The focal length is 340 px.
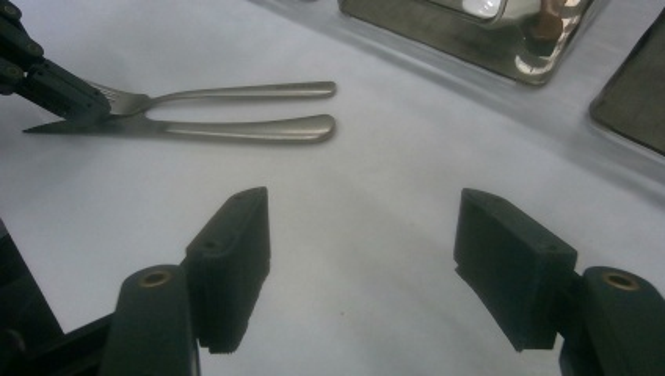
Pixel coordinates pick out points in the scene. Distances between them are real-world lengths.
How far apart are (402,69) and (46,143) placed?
24.9cm

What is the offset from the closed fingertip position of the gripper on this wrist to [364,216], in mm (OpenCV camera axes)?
(8, 8, 61)

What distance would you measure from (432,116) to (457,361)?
124 millimetres

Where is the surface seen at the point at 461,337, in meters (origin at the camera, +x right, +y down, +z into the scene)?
(0.054, 0.062, 0.141)

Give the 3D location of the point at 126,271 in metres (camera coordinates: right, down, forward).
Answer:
(-0.110, 0.045, 0.181)

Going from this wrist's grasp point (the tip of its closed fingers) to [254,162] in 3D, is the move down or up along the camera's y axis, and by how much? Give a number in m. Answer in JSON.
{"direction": "up", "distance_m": 0.022}

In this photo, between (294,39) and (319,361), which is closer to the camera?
(319,361)

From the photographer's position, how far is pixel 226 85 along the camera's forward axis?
23.4 cm

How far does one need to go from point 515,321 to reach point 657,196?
13.6 cm

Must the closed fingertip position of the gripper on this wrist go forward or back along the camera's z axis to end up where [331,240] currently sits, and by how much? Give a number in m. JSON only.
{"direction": "forward", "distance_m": 0.058}

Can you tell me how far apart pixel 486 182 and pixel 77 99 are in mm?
236

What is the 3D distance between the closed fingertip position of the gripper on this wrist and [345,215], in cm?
6.3

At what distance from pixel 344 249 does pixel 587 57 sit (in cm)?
17.7

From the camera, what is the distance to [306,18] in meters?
0.252

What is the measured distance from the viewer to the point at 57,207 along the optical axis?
0.209 metres

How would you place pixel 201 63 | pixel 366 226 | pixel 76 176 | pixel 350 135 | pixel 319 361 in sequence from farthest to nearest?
pixel 201 63
pixel 76 176
pixel 350 135
pixel 366 226
pixel 319 361

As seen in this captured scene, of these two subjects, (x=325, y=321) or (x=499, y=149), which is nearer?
(x=325, y=321)

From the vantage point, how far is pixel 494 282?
8.1cm

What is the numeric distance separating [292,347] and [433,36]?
0.188m

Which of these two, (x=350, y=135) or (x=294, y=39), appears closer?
(x=350, y=135)

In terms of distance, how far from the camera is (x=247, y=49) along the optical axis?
24.7 cm

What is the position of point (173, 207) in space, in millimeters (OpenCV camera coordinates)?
(-91, 11, 195)

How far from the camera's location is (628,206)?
0.505 ft

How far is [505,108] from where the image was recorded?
188 millimetres

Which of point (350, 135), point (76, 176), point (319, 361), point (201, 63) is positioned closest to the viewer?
point (319, 361)

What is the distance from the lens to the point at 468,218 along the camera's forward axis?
0.092 m

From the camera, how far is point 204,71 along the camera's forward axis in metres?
0.244
